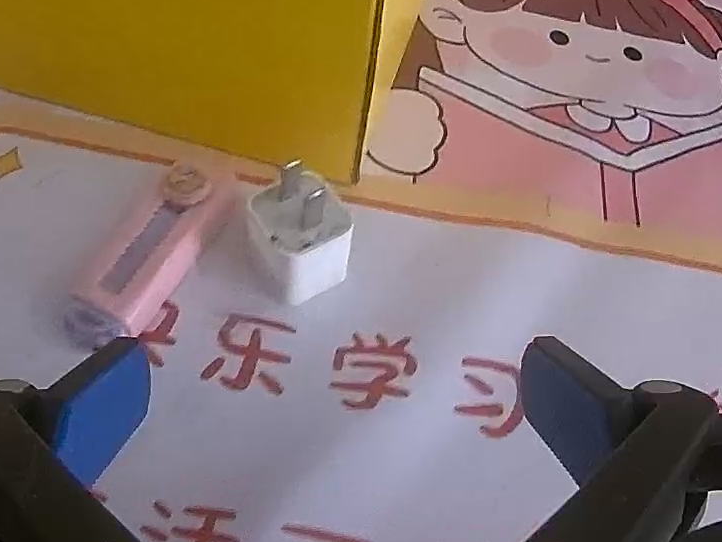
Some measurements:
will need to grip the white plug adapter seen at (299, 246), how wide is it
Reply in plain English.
I'd say 0.031 m.
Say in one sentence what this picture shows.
A white plug adapter with metal prongs pointing up sits beside a small pink utility knife on a white surface printed with red Chinese characters.
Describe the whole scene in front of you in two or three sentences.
You are looking down at a white, orange-bordered surface with red Chinese writing and a cartoon girl holding an open pink book. A small pink cutter and a white plug with two metal prongs lie side by side, with a yellow flat-sided object behind them. Your two dark gripper fingers with blue pads reach in from the lower left and right.
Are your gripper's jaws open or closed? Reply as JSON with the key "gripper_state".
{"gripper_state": "open"}
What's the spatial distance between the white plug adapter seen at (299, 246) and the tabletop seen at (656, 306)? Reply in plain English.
approx 0.126 m
